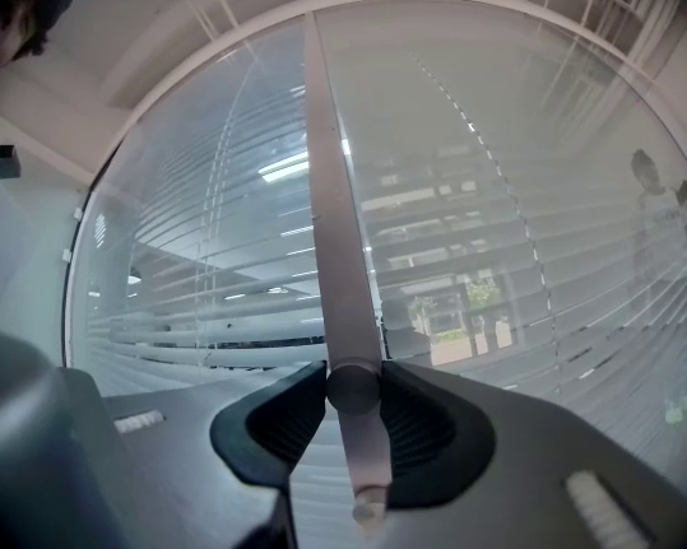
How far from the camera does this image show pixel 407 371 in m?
0.08

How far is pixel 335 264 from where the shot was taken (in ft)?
0.39

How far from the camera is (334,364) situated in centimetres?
10.6

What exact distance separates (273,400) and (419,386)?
5.6 cm

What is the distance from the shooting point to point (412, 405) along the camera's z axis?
69 millimetres

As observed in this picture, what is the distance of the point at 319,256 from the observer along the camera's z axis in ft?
0.40

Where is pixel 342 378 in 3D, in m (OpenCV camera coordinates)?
(-0.001, 0.058, 0.099)

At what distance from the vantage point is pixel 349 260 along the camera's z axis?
118 mm

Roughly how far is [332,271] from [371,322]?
39 millimetres

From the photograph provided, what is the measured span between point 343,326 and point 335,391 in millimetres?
38

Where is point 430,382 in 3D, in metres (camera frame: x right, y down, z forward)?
(0.034, 0.043, 0.066)

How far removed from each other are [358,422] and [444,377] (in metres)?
0.07

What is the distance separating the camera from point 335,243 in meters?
0.12

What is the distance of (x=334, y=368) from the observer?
0.10 metres

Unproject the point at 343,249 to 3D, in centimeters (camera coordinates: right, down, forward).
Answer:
(0.0, -1.6, 12.0)

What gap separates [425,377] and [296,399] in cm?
5.7

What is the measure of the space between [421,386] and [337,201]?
0.12m

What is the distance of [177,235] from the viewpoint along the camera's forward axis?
0.25 m
